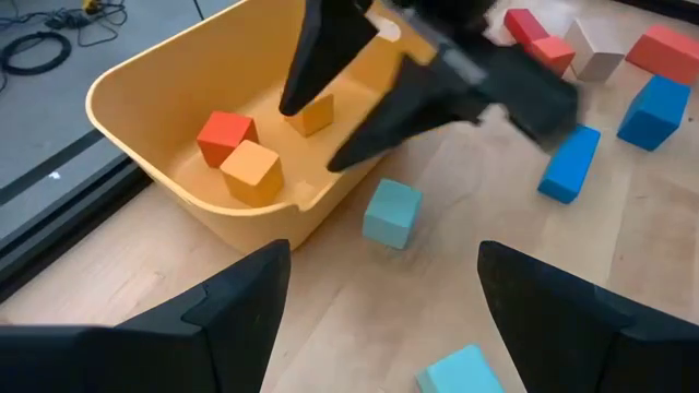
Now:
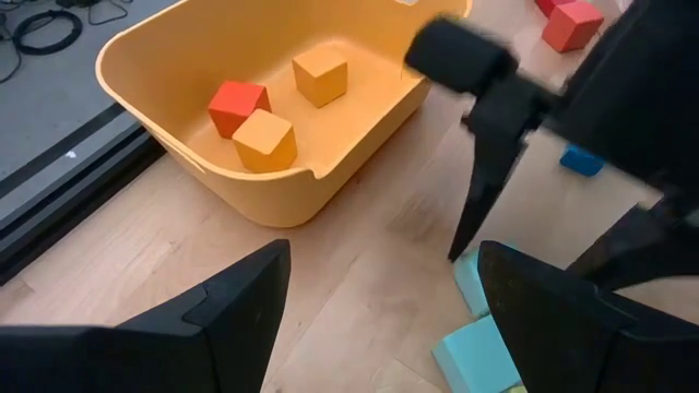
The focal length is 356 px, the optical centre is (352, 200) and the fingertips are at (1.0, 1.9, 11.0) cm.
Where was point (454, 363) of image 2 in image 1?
[435, 389]
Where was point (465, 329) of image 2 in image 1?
[449, 358]
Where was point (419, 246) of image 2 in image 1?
[404, 275]
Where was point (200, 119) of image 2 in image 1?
[188, 149]
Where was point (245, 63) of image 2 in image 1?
[234, 94]
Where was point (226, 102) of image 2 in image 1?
[214, 133]
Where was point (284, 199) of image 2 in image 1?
[269, 231]
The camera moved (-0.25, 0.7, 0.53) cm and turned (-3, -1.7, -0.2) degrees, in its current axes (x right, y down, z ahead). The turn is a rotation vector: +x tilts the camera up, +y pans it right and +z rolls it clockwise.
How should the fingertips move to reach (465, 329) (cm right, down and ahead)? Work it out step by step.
Match in image 1: (449, 358)
Lens distortion: small
Corrected for the turn = (449, 358) rotated by (3, 1.7, 0.2) degrees = (458, 338)
Disparity in y = 338 - 329 = 9 px, too small to triangulate
Estimated depth: about 16.8 cm
Right of the camera = (x - centre x) * depth / focal length = (465 - 352) * 16.8 / 356 = 5.3 cm
Down from the camera = (y - centre y) * depth / focal length = (329 - 200) * 16.8 / 356 = 6.1 cm
From the fingertips = (right, down, depth) - fingertips = (5.3, 6.1, 16.8) - (1.0, 1.9, 11.0) = (4.3, 4.2, 5.8) cm
Would the fingertips close on that exact spot? no
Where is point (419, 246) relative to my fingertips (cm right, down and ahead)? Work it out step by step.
Match in image 1: (404, 275)
Lens distortion: small
Corrected for the turn = (404, 275) rotated by (3, 1.7, 0.2) degrees = (414, 256)
Disparity in y = 256 - 246 = 10 px
Pixels from centre = 256 - 200 = 56 px
Depth = (focal length * move down - pixels from centre * move ahead) / disparity = (356 * 0.7 - 56 * 0.53) / 10 = (249.2 - 29.68) / 10 = 219.52 / 10 = 22.0 cm
Right of the camera = (x - centre x) * depth / focal length = (419 - 352) * 22.0 / 356 = 4.1 cm
Down from the camera = (y - centre y) * depth / focal length = (246 - 200) * 22.0 / 356 = 2.8 cm
From the fingertips = (right, down, depth) - fingertips = (4.1, 2.8, 22.0) - (1.0, 1.9, 11.0) = (3.1, 0.9, 11.0) cm
Would the fingertips close on that exact spot? no
